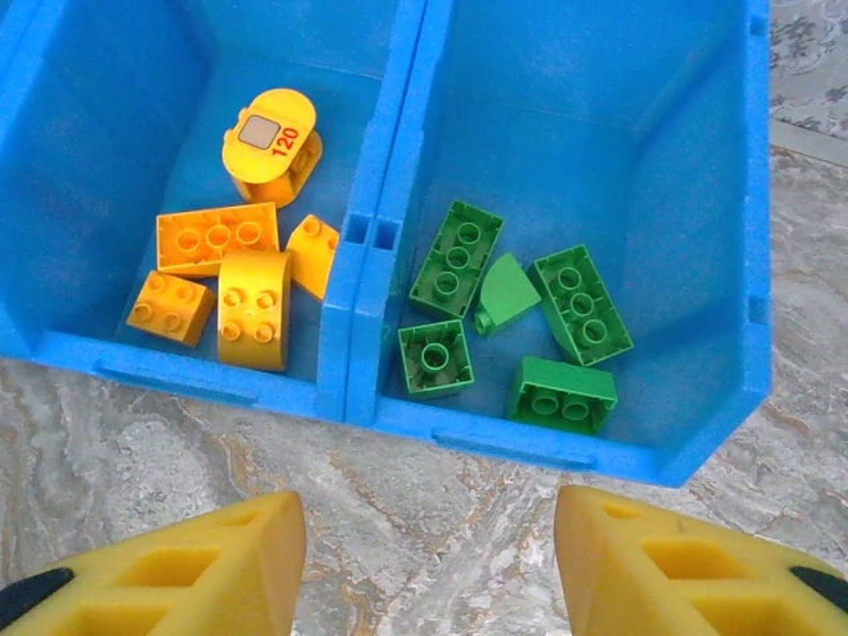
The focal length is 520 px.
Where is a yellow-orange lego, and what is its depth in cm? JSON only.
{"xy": [172, 308], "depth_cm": 26.8}
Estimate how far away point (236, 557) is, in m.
0.067
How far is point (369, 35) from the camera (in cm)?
30.3
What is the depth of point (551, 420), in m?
0.268
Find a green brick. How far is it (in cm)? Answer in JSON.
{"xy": [578, 308], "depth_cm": 28.9}
